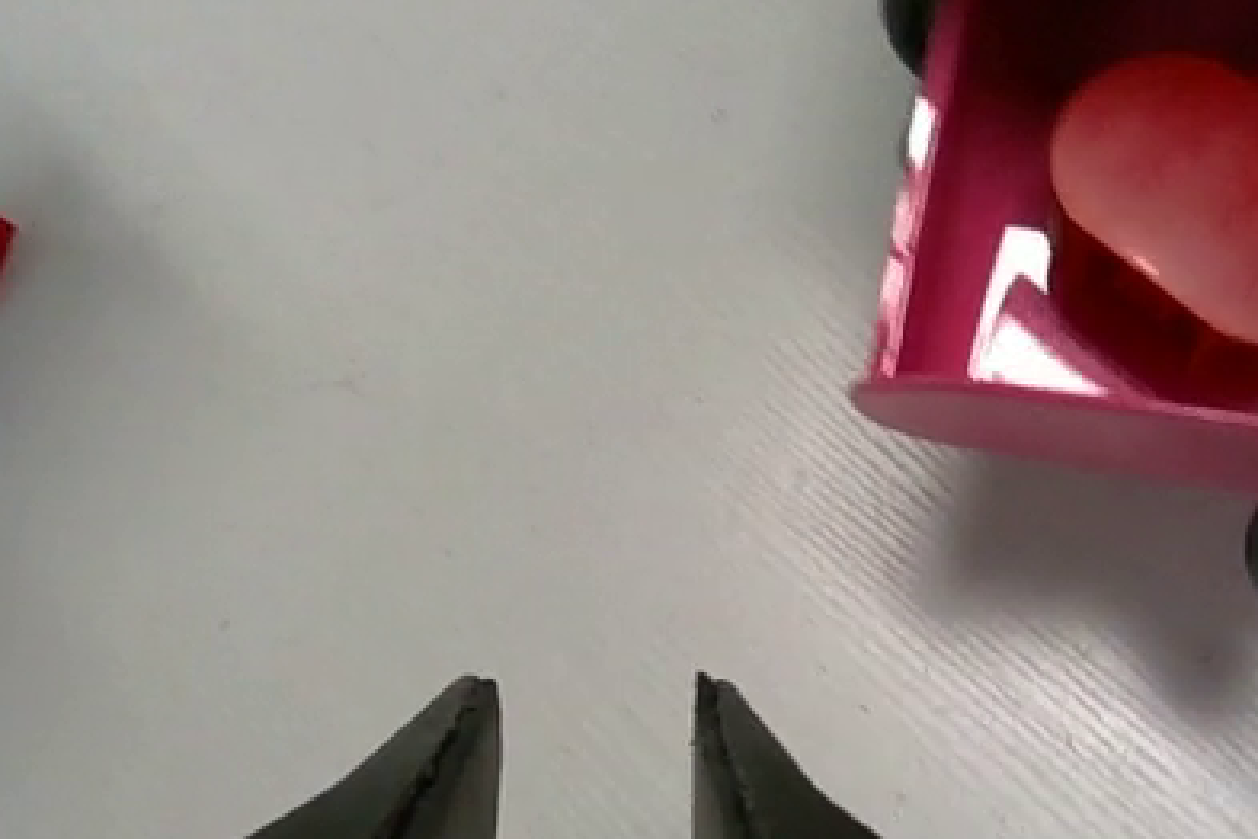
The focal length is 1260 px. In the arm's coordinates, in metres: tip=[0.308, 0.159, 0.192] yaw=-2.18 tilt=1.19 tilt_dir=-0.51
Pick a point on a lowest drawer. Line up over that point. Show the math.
Lowest drawer: pixel (952, 264)
Going straight down, the gripper lands at: (793, 831)
Error right in the image ≈ 0.047 m
Error up in the image ≈ 0.102 m
Image right, in the arm's axes = (cos(yaw), sin(yaw)) = (cos(-2.18), sin(-2.18)) = (-0.572, -0.820)
Image up, in the arm's axes = (-sin(yaw), cos(yaw)) = (0.820, -0.572)
Move = error right * image right + error up * image up = 0.047 * (-0.572, -0.820) + 0.102 * (0.820, -0.572) = (0.057, -0.097) m
New position = tip + move = (0.308, 0.159) + (0.057, -0.097) = (0.365, 0.062) m
Distance to move = sqrt(0.057^2 + (-0.097)^2) = 0.113 m
Lined up to begin with (within 0.02 m)? 0.113 >= 0.02, so no
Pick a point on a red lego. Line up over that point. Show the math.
Red lego: pixel (1217, 200)
Going straight down, the gripper lands at: (793, 831)
Error right in the image ≈ 0.092 m
Error up in the image ≈ 0.098 m
Image right, in the arm's axes = (cos(yaw), sin(yaw)) = (cos(-2.18), sin(-2.18)) = (-0.572, -0.820)
Image up, in the arm's axes = (-sin(yaw), cos(yaw)) = (0.820, -0.572)
Move = error right * image right + error up * image up = 0.092 * (-0.572, -0.820) + 0.098 * (0.820, -0.572) = (0.028, -0.131) m
New position = tip + move = (0.308, 0.159) + (0.028, -0.131) = (0.336, 0.028) m
Distance to move = sqrt(0.028^2 + (-0.131)^2) = 0.134 m
Lined up to begin with (within 0.02 m)? 0.134 >= 0.02, so no
